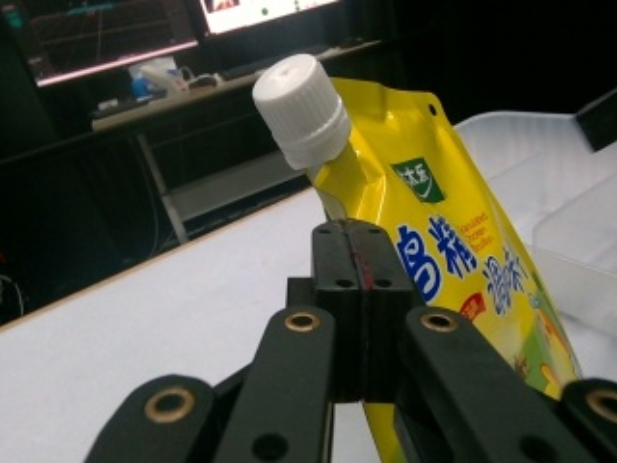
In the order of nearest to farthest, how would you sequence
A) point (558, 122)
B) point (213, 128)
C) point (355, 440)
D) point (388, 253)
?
point (388, 253), point (355, 440), point (558, 122), point (213, 128)

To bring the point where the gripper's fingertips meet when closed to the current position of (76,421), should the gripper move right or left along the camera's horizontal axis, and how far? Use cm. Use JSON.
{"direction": "left", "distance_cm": 18.0}

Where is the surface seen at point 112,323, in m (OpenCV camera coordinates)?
(-0.194, 0.090, 0.411)

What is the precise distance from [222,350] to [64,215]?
1511mm

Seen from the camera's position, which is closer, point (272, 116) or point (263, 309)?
point (272, 116)

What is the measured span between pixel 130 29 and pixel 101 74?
0.594 ft

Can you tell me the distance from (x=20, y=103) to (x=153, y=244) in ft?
2.309

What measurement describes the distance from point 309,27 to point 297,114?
1742 mm

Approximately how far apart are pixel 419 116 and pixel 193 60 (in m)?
1.532

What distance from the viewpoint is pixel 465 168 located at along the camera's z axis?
0.579 ft

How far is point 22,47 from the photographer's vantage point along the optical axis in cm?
128.9

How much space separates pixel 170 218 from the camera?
1692 mm

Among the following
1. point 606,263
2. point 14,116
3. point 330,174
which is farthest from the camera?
point 14,116

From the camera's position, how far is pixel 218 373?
0.314m

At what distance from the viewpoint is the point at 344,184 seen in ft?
0.420

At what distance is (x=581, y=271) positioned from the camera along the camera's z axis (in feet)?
0.828

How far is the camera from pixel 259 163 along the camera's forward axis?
71.81 inches

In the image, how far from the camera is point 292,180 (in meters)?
1.921

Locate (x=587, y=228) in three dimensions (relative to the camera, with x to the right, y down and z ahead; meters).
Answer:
(0.207, -0.002, 0.311)

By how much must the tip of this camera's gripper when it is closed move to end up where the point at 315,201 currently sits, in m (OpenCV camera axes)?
(0.000, -0.047, 0.443)

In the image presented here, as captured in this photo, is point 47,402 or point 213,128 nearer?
point 47,402

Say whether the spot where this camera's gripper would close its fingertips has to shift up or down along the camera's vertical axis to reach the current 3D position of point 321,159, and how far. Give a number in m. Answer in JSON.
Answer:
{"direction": "up", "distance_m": 0.028}

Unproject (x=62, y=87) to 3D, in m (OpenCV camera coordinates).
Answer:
(-0.830, -0.486, 1.396)

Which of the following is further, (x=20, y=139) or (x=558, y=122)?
(x=20, y=139)

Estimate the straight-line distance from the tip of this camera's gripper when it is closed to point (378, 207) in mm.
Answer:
20

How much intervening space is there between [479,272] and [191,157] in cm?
165.7

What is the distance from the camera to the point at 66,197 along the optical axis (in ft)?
5.055
